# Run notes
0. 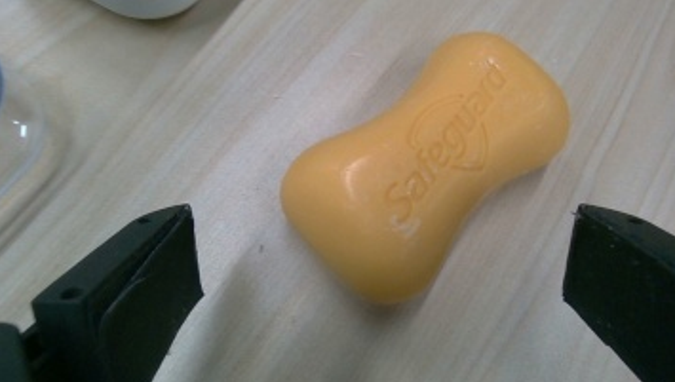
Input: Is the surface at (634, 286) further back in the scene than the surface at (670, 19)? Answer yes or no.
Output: no
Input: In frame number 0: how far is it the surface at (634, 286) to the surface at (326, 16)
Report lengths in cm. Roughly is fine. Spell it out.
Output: fourteen centimetres
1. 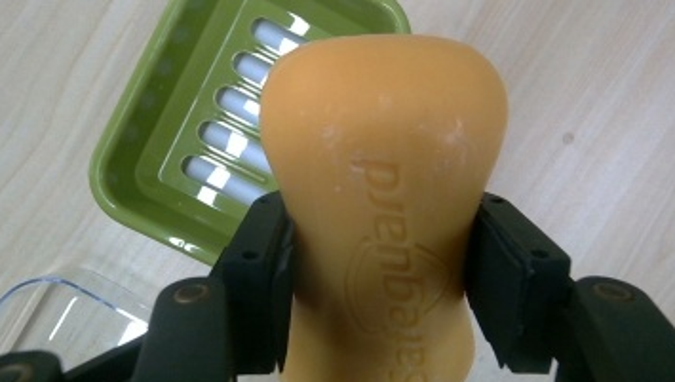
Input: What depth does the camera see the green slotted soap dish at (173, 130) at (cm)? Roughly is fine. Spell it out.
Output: eighteen centimetres
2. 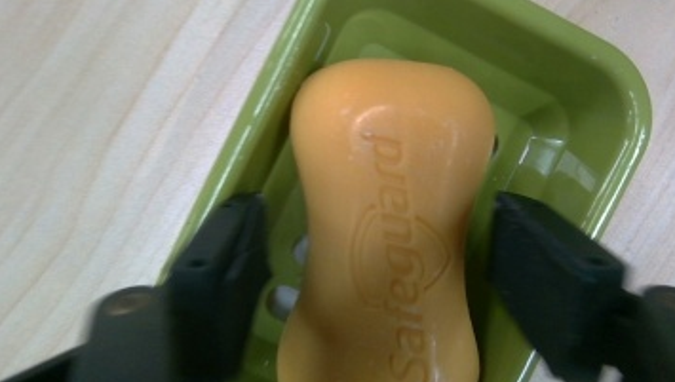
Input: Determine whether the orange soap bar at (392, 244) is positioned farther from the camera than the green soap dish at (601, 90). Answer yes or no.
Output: no
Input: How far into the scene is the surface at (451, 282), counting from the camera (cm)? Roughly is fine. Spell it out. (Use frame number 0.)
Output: thirteen centimetres
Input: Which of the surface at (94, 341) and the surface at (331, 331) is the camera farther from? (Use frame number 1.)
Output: the surface at (94, 341)
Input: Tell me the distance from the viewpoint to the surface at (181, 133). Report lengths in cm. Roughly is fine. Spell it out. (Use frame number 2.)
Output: thirteen centimetres
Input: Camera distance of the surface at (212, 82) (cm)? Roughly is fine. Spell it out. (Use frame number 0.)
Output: fifteen centimetres
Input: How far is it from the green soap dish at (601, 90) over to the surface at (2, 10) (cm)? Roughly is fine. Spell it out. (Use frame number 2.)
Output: eighteen centimetres
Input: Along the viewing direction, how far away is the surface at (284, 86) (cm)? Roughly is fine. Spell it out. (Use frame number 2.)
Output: ten centimetres
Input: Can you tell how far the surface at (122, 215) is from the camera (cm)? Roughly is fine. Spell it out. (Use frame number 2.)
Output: thirteen centimetres
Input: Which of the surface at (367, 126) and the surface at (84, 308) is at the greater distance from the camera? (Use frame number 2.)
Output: the surface at (84, 308)
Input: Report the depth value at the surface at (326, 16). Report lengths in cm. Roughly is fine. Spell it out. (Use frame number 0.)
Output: sixteen centimetres
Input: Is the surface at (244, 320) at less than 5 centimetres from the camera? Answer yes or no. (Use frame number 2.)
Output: no
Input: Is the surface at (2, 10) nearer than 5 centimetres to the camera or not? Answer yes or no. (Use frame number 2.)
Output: no
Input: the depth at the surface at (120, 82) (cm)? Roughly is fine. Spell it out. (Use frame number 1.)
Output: nineteen centimetres
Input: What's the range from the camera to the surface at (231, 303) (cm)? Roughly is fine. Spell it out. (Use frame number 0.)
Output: thirteen centimetres
